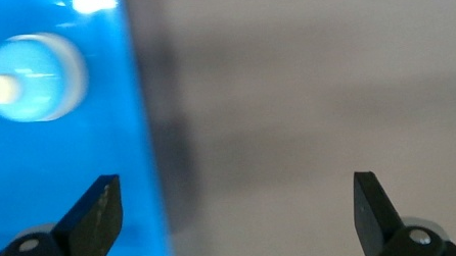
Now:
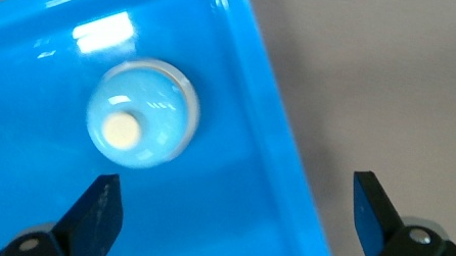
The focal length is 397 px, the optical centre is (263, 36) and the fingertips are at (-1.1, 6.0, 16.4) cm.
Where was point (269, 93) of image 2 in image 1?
[132, 79]
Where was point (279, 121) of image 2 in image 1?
[135, 104]
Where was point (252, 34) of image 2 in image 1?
[118, 25]
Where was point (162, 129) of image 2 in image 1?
[40, 93]
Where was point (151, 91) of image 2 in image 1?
[36, 61]
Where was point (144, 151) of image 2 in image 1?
[22, 110]
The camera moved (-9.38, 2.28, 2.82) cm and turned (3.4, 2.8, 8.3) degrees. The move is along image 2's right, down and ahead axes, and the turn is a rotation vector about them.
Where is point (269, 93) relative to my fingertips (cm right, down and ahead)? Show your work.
Same point in image 1: (132, 79)
Lens distortion: small
With the camera's turn undone = (132, 79) rotated by (-3.4, -2.8, -8.3) degrees = (118, 124)
Disparity in x = 118 - 269 = -151 px
Pixels from centre = 118 - 263 = -145 px
Depth = (focal length * move right - pixels from centre * move ahead) / disparity = (397 * (-9.38) - (-145) * 2.82) / (-151) = (-3723.86 - (-408.9)) / (-151) = -3314.96 / (-151) = 22.0 cm
Right of the camera = (x - centre x) * depth / focal length = (269 - 263) * 22.0 / 397 = 0.3 cm
Down from the camera = (y - centre y) * depth / focal length = (93 - 36) * 22.0 / 397 = 3.2 cm
From the fingertips = (right, down, depth) - fingertips = (0.3, 3.2, 22.0) - (-1.1, 6.0, 16.4) = (1.4, -2.8, 5.6) cm
Between the fingers? no
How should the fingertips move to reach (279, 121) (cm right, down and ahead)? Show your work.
Same point in image 1: (135, 104)
Lens distortion: small
With the camera's turn undone = (135, 104) rotated by (-3.4, -2.8, -8.3) degrees = (125, 150)
Disparity in x = 125 - 279 = -154 px
Pixels from centre = 125 - 263 = -138 px
Depth = (focal length * move right - pixels from centre * move ahead) / disparity = (397 * (-9.38) - (-138) * 2.82) / (-154) = (-3723.86 - (-389.16)) / (-154) = -3334.7 / (-154) = 21.7 cm
Right of the camera = (x - centre x) * depth / focal length = (279 - 263) * 21.7 / 397 = 0.9 cm
Down from the camera = (y - centre y) * depth / focal length = (121 - 36) * 21.7 / 397 = 4.6 cm
From the fingertips = (right, down, depth) - fingertips = (0.9, 4.6, 21.7) - (-1.1, 6.0, 16.4) = (2.0, -1.4, 5.3) cm
Between the fingers? no
